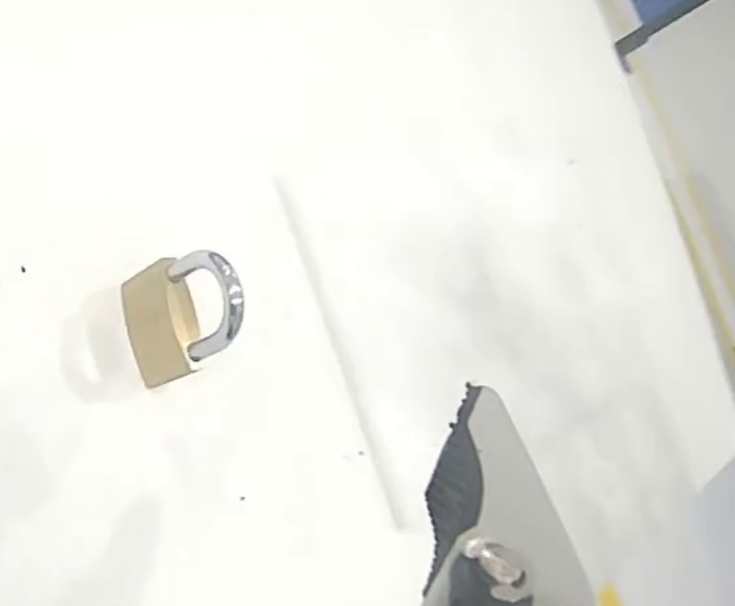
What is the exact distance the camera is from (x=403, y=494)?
34.1cm

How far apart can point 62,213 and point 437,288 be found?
242 millimetres

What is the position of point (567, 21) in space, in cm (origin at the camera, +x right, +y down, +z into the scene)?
(19.6, -28.4, 74.1)

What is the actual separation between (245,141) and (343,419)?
15.2 centimetres

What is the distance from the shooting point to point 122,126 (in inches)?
10.84

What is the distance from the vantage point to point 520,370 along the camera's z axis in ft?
1.524

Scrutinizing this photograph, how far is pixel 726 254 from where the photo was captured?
3.076 meters

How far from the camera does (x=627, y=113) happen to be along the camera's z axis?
795mm

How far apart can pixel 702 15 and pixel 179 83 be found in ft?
10.464

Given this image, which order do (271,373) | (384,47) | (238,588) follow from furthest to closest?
(384,47), (271,373), (238,588)

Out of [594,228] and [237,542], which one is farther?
[594,228]

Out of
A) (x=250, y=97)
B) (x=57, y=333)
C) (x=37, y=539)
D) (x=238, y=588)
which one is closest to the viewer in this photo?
(x=37, y=539)

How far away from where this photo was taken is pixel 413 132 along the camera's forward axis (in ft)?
1.487

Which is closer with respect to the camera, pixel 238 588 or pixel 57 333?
pixel 57 333

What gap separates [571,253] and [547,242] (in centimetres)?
3.6

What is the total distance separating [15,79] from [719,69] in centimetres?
323.5

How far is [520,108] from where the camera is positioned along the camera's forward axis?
589 millimetres

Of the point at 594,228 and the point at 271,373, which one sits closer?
the point at 271,373

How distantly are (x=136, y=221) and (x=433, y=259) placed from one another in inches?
8.28

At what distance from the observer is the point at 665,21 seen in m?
3.053

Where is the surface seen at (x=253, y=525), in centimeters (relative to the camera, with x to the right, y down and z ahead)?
(-4.7, 9.6, 26.5)

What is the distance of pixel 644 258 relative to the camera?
2.317 feet

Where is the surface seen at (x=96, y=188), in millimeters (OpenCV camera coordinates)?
(-112, -50, 254)
